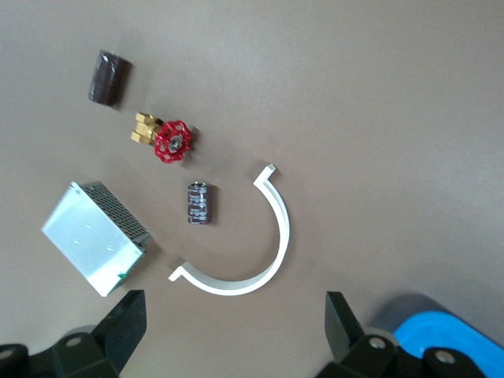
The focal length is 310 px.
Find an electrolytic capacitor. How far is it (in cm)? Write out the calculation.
Position in the image: (198, 204)
Edge pixels: (200, 183), (200, 224)
Span in the image = 224 - 183 = 41 px
True span: about 4.9 cm
Depth = focal length * true span / span in the image = 310 * 4.9 / 41 = 37.0 cm
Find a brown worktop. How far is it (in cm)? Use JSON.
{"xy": [378, 117], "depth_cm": 32.1}
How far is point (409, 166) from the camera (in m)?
0.322
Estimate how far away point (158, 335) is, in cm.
44.8
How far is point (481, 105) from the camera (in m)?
0.295
